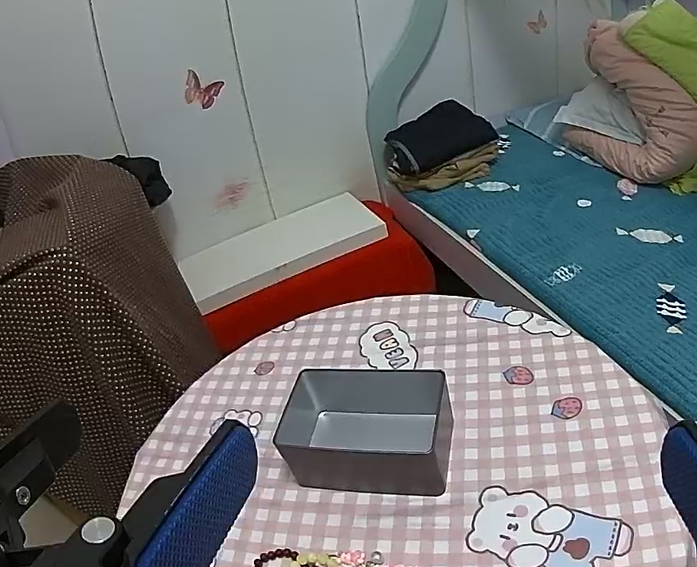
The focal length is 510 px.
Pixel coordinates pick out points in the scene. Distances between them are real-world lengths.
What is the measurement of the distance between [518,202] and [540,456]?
104.9 centimetres

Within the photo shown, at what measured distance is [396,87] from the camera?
5.177 ft

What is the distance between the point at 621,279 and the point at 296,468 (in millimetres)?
853

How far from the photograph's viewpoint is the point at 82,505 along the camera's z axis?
0.968 meters

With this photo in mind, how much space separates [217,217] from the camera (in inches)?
63.25

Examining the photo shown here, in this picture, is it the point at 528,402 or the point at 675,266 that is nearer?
the point at 528,402

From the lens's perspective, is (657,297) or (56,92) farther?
(56,92)

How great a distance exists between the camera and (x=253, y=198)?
5.319 feet

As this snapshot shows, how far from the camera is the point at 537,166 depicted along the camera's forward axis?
1.492 metres

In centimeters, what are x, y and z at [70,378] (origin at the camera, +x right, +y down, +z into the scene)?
(-52.5, 17.0, 82.5)

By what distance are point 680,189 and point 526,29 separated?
2.795 feet

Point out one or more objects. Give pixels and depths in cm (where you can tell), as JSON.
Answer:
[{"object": "red stool", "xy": [312, 283], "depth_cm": 141.7}, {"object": "empty grey metal box", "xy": [367, 441]}]

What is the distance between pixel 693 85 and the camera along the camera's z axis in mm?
1071

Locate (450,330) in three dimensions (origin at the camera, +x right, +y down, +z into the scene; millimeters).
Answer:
(119, 55, 584)

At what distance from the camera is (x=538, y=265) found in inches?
43.10

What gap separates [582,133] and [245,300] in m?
1.151

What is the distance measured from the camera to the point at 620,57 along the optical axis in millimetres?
1231

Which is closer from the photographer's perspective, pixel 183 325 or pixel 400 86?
pixel 183 325
